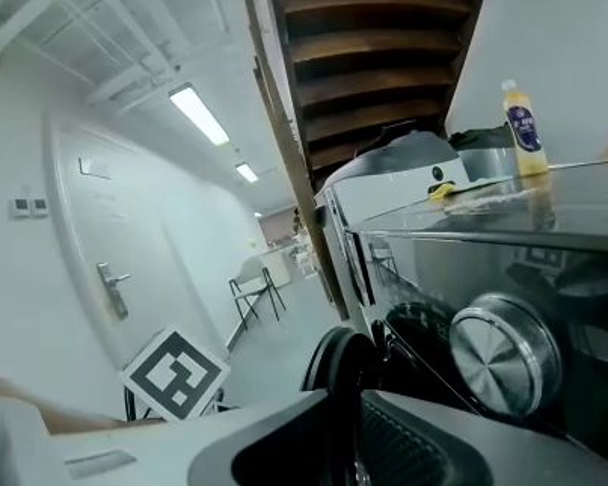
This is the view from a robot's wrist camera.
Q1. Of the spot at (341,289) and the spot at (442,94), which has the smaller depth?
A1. The spot at (341,289)

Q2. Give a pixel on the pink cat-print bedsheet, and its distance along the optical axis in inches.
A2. No pink cat-print bedsheet in view

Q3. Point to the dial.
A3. (501,353)

